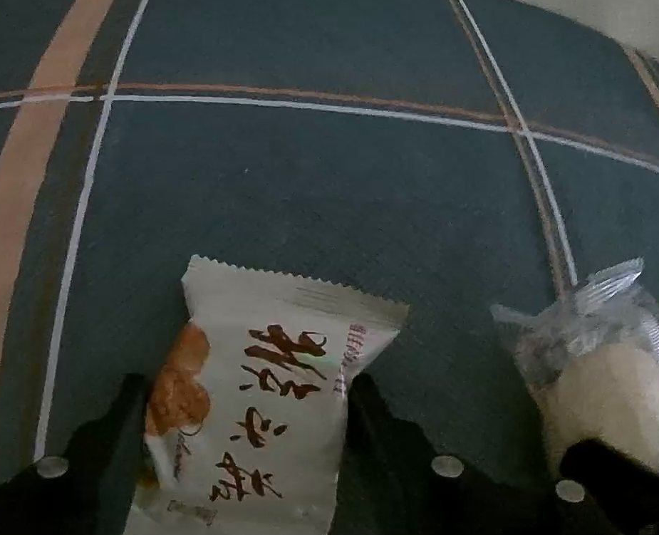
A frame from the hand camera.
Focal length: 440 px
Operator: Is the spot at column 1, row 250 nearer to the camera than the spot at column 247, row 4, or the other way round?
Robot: spot at column 1, row 250
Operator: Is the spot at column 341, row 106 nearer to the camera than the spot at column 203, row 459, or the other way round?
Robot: spot at column 203, row 459
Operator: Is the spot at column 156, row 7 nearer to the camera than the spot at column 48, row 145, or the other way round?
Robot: spot at column 48, row 145
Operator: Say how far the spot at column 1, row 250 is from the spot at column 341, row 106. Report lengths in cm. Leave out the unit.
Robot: 14.7
